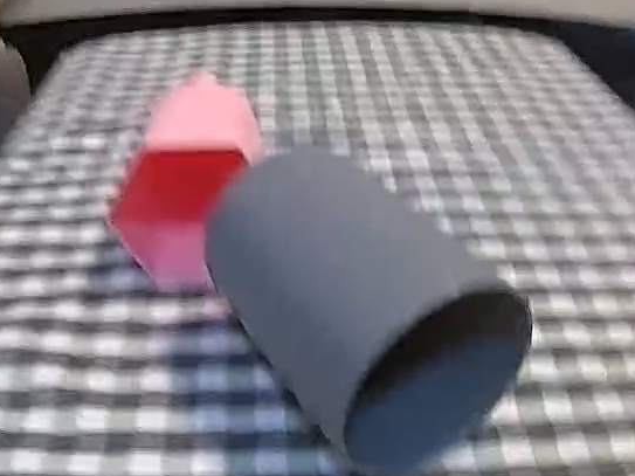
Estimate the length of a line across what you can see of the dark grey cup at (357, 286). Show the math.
True size ≈ 11.5 cm
Endpoints: (256, 162), (472, 425)
Size in the image = sqrt((472 - 256)^2 + (425 - 162)^2) = 340 px
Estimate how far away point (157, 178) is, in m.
0.270
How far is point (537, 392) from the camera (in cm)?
25.0
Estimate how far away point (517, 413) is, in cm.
24.3
